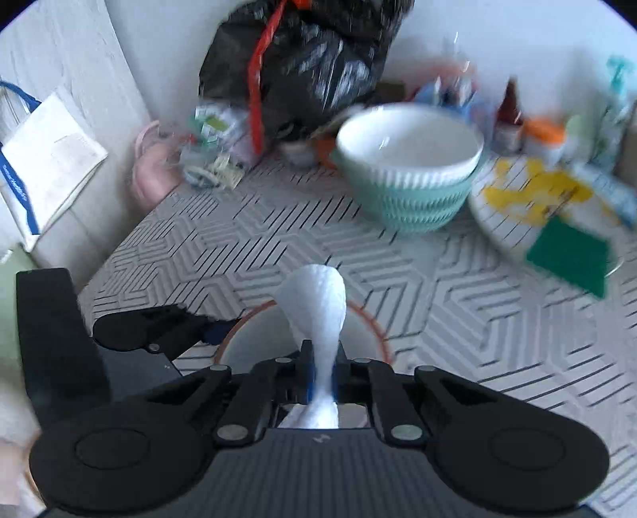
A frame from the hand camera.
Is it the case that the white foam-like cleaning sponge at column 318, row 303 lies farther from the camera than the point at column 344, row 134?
nope
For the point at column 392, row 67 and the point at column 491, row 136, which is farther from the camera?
the point at column 392, row 67
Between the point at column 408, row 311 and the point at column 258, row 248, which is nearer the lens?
the point at column 408, row 311
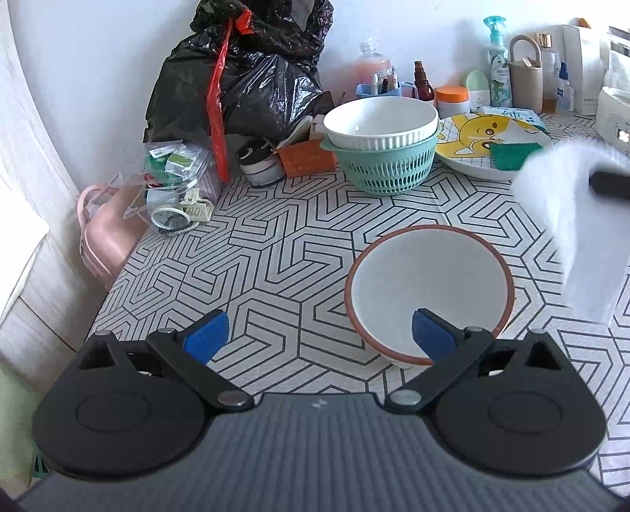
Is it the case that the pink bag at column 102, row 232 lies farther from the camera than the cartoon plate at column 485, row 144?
yep
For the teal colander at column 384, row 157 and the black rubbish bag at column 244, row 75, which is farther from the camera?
the black rubbish bag
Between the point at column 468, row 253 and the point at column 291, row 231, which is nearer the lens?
the point at column 468, row 253
